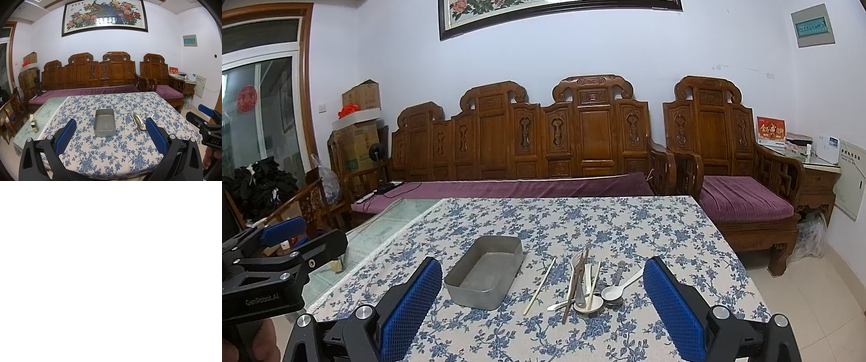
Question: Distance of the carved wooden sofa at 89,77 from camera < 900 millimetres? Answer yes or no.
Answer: No

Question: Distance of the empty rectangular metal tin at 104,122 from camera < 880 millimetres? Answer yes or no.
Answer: Yes

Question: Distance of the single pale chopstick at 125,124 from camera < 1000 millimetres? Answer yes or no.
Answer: Yes

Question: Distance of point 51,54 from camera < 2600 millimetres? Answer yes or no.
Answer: Yes

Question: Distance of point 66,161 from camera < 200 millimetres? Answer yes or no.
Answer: No

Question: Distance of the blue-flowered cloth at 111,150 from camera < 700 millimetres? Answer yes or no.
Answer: Yes

